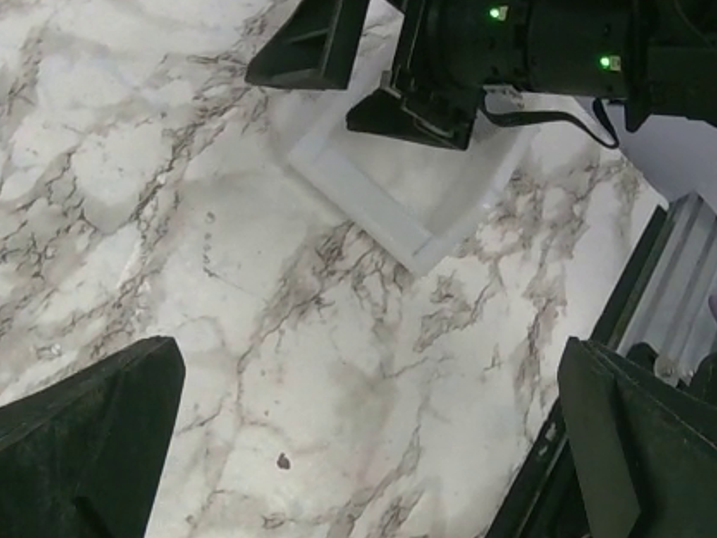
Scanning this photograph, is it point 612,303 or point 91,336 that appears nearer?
point 91,336

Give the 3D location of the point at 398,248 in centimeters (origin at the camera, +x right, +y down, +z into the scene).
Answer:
(2.9, -1.5, 48.4)

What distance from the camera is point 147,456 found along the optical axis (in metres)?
0.135

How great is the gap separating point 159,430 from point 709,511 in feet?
0.342

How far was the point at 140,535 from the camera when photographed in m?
0.132

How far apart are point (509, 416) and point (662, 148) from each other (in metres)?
0.346

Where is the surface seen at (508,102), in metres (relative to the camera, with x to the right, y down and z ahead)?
(0.100, -0.111, 0.442)

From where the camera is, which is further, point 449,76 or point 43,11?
point 43,11

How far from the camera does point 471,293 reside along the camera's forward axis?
50.7 cm

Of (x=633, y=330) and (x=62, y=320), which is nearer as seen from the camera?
(x=62, y=320)

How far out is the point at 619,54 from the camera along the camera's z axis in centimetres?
28.9

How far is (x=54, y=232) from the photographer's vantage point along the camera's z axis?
38.3cm

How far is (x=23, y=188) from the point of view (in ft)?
1.261

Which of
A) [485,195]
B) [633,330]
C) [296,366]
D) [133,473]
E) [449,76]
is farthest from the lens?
[633,330]

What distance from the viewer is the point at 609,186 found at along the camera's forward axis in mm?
629

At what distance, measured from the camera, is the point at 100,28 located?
0.438 meters

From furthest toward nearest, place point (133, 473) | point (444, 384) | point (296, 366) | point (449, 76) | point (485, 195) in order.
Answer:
point (485, 195), point (444, 384), point (296, 366), point (449, 76), point (133, 473)

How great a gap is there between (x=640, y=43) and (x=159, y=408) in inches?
9.95

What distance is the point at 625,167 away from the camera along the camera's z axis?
2.133 feet

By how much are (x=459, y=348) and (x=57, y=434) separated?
0.403 m

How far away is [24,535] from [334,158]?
40.8 cm

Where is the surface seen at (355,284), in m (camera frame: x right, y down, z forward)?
(-0.002, 0.011, 0.462)

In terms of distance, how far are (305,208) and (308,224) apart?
0.46 inches
